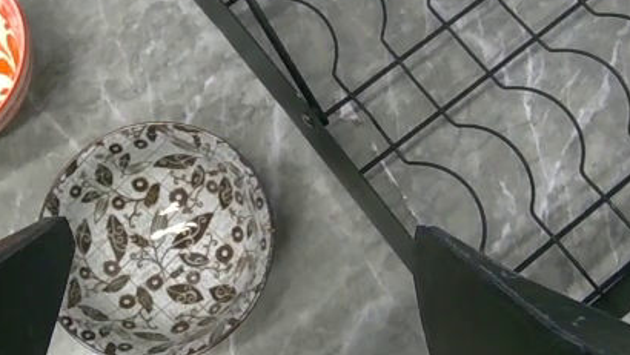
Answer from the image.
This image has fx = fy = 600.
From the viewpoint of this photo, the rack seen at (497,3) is 0.37m away.
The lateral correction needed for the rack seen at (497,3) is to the right.
